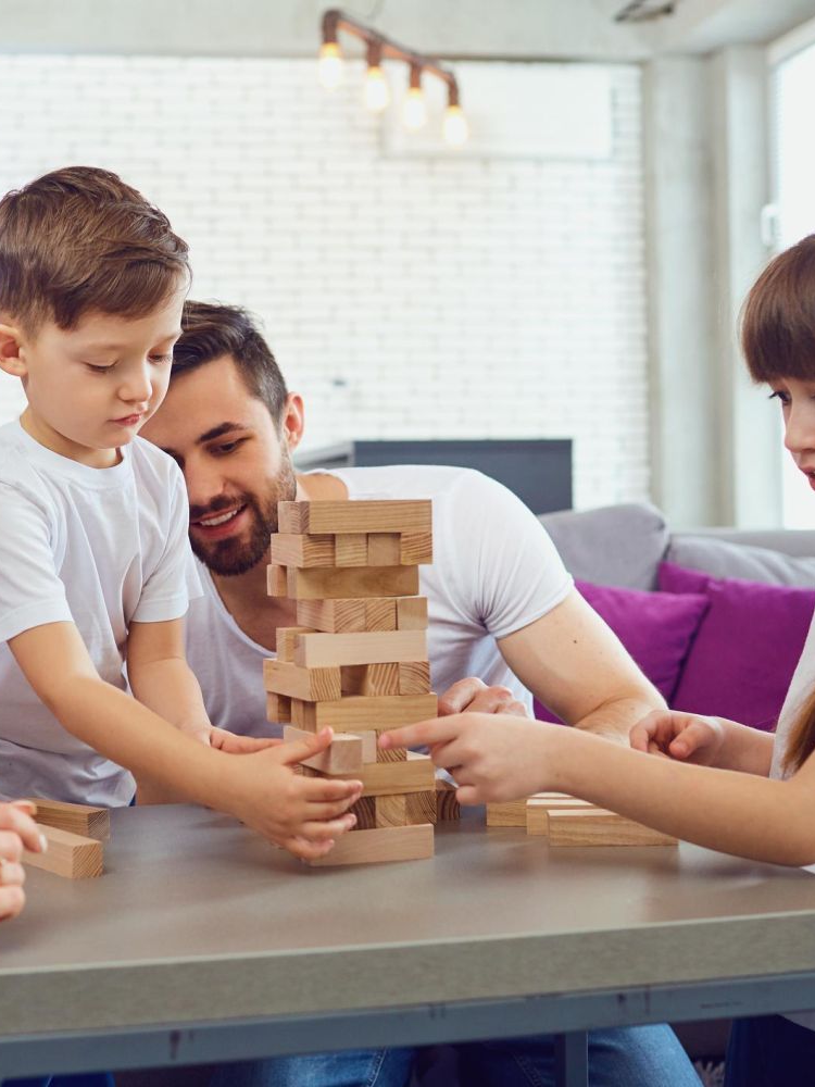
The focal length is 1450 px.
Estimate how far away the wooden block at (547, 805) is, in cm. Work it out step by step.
Edges: (529, 834), (587, 802)
Actual size ≈ 6.2 cm
Apparent size = √((587 - 529)² + (834 - 802)²) = 66 px
Depth = focal length · actual size / apparent size = 1450 · 6.2 / 66 = 136.2 cm
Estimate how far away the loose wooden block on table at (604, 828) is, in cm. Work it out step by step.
Edges: (547, 838), (674, 839)
Actual size ≈ 11.3 cm
Apparent size = √((674 - 547)² + (839 - 838)²) = 127 px
Depth = focal length · actual size / apparent size = 1450 · 11.3 / 127 = 129.0 cm
